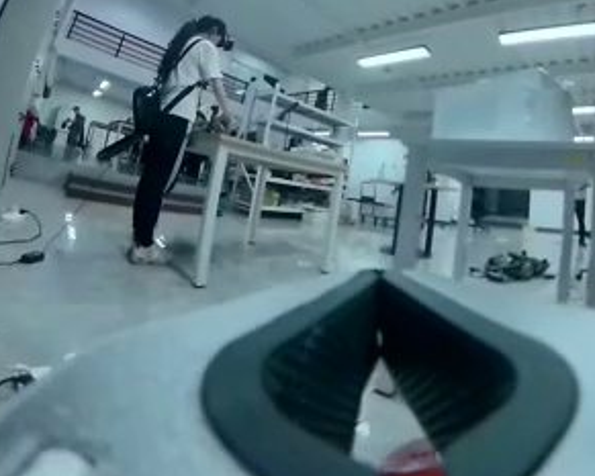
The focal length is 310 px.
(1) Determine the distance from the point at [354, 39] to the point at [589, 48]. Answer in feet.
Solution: 10.8
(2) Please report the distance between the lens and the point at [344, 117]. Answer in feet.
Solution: 15.3
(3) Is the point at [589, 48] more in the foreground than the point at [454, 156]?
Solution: no
